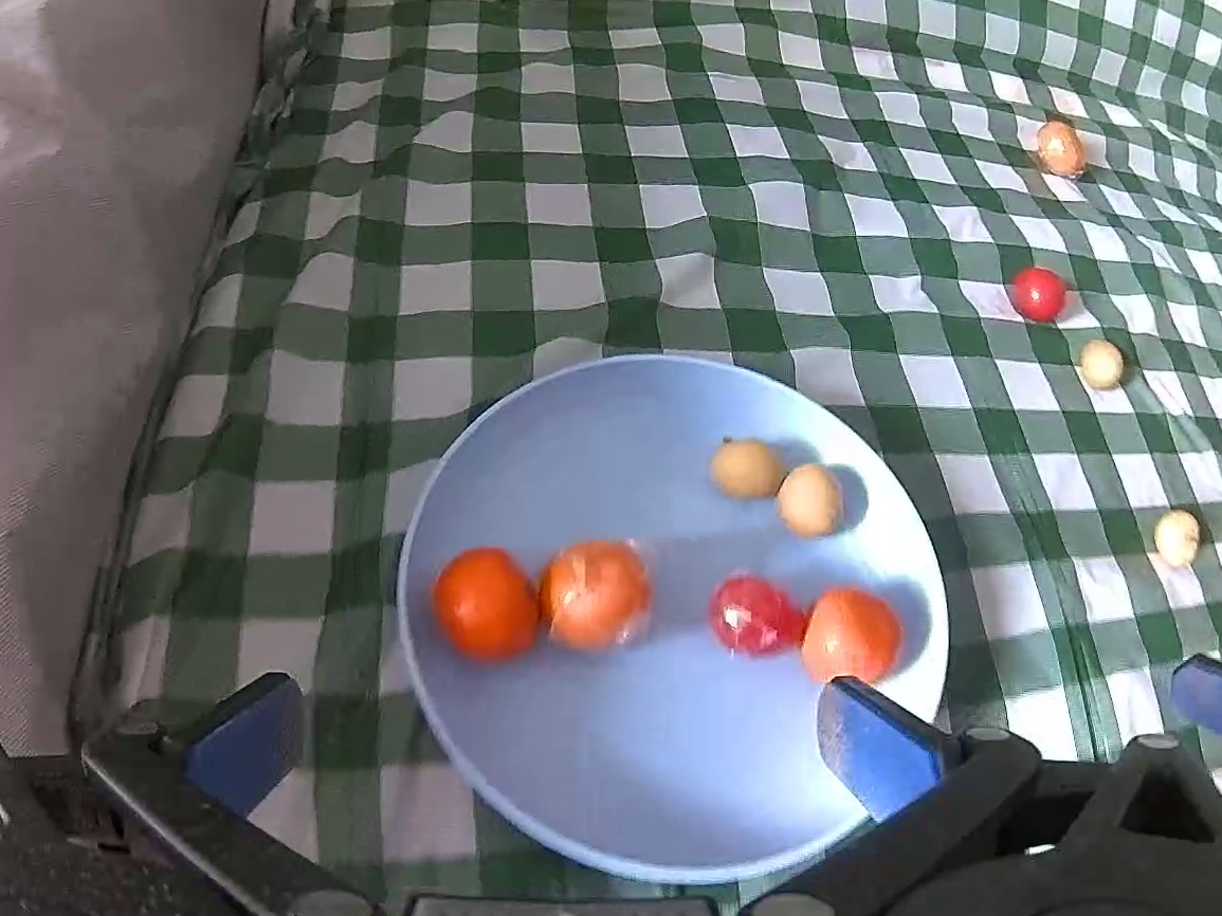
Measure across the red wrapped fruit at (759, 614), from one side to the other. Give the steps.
Actual size ≈ 2.6 cm
Opposite edges: (734, 651), (777, 588)
Apparent size = √((777 - 734)² + (651 - 588)²) = 76 px
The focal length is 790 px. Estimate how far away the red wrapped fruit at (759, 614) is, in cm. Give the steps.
Distance = focal length · actual size / apparent size = 790 · 2.6 / 76 = 27.0 cm
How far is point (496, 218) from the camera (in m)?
0.375
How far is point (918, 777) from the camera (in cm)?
10.1
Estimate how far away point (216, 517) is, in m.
0.280
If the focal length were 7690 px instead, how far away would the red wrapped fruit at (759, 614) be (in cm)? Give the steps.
Distance = focal length · actual size / apparent size = 7690 · 2.6 / 76 = 263.1 cm
